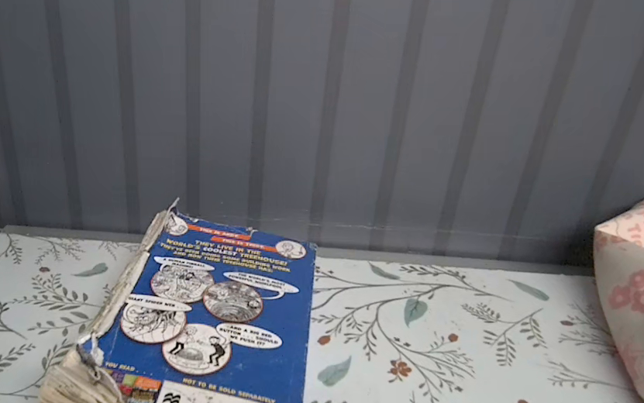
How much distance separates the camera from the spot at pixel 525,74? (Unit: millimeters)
445 millimeters
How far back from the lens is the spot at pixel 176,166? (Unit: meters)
0.448 meters
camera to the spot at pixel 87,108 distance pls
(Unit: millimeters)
418 millimeters
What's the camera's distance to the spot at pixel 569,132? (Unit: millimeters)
469 millimeters
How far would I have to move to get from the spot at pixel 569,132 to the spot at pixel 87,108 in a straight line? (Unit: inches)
15.5 inches
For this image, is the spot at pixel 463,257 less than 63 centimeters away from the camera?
yes
